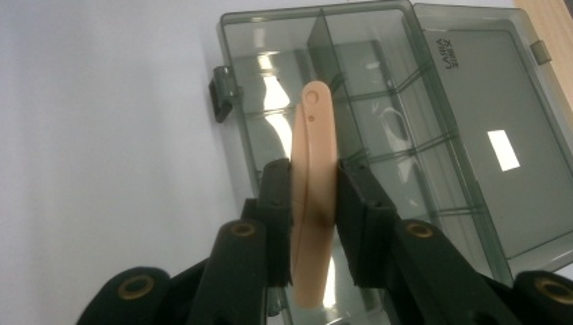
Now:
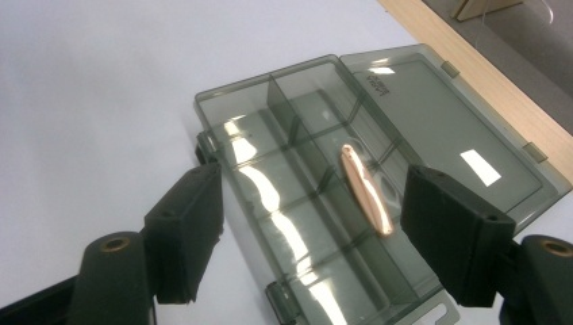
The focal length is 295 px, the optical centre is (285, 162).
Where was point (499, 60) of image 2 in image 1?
out of view
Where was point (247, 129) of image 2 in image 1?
[277, 71]
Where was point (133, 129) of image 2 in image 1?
[141, 37]
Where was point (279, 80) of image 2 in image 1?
[329, 18]
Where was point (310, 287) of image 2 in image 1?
hidden
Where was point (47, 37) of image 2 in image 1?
out of view
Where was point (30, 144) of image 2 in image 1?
[16, 26]
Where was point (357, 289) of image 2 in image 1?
[351, 282]
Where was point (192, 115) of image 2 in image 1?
[214, 39]
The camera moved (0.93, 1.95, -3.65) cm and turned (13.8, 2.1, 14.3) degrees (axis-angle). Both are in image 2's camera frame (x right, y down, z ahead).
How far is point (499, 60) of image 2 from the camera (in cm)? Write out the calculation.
In image 1: out of view, so can't triangulate
Depth by eye ≈ 133.7 cm
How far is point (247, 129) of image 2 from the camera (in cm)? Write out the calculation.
In image 1: (277, 71)
Lens distortion: small
Without the rotation = (277, 71) rotated by (-13.8, -2.1, -14.3) degrees = (254, 150)
Disparity in y = 150 - 129 = 21 px
Pixels from centre = 150 - 162 = -12 px
Depth = (focal length · move down - pixels from centre · move ahead) / disparity = (295 · 1.95 - (-12) · (-3.65)) / 21 = (575.25 - 43.8) / 21 = 531.45 / 21 = 25.3 cm
